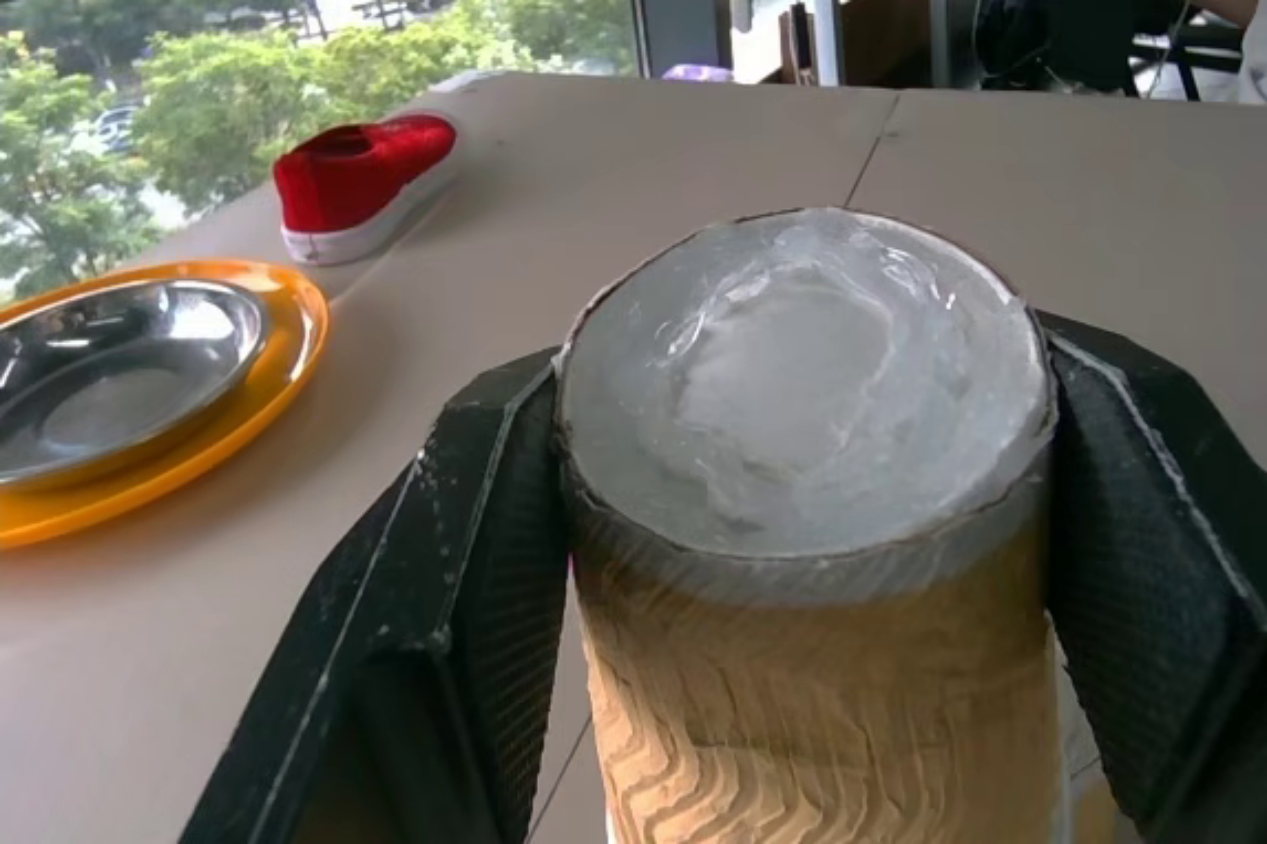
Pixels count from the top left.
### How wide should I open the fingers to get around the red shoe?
8.8 cm

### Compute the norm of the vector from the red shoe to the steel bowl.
18.2 cm

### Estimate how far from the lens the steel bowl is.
44.7 cm

